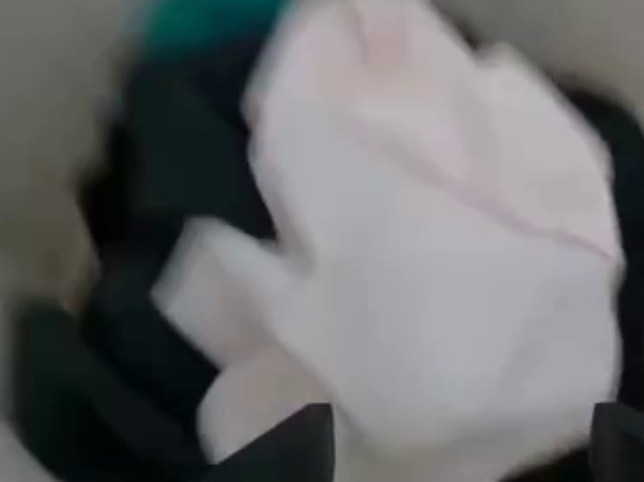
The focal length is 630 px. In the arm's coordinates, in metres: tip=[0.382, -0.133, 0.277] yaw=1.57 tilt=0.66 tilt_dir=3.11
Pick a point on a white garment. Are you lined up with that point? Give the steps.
White garment: at (419, 315)
Where the gripper would land if lowered vertically: (428, 469)
Gap right in the image ≈ -0.004 m
Gap up in the image ≈ 0.045 m
Image right, in the arm's axes = (cos(yaw), sin(yaw)) = (cos(1.57), sin(1.57)) = (0.001, 1.000)
Image up, in the arm's axes = (-sin(yaw), cos(yaw)) = (-1.000, 0.001)
Move = gap right * image right + gap up * image up = -0.004 * (0.001, 1.000) + 0.045 * (-1.000, 0.001) = (-0.045, -0.004) m
Goal = tip + move = (0.382, -0.133) + (-0.045, -0.004) = (0.337, -0.137) m
Length of the move = sqrt((-0.045)^2 + (-0.004)^2) = 0.045 m
Lined up (within 0.02 m)? 0.045 >= 0.02, so no
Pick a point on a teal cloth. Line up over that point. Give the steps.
Teal cloth: at (216, 2)
Where the gripper would land if lowered vertically: (428, 469)
Gap right in the image ≈ -0.096 m
Gap up in the image ≈ 0.215 m
Image right, in the arm's axes = (cos(yaw), sin(yaw)) = (cos(1.57), sin(1.57)) = (0.001, 1.000)
Image up, in the arm's axes = (-sin(yaw), cos(yaw)) = (-1.000, 0.001)
Move = gap right * image right + gap up * image up = -0.096 * (0.001, 1.000) + 0.215 * (-1.000, 0.001) = (-0.215, -0.096) m
Goal = tip + move = (0.382, -0.133) + (-0.215, -0.096) = (0.167, -0.229) m
Length of the move = sqrt((-0.215)^2 + (-0.096)^2) = 0.235 m
Lined up to begin with (within 0.02 m)? 0.235 >= 0.02, so no
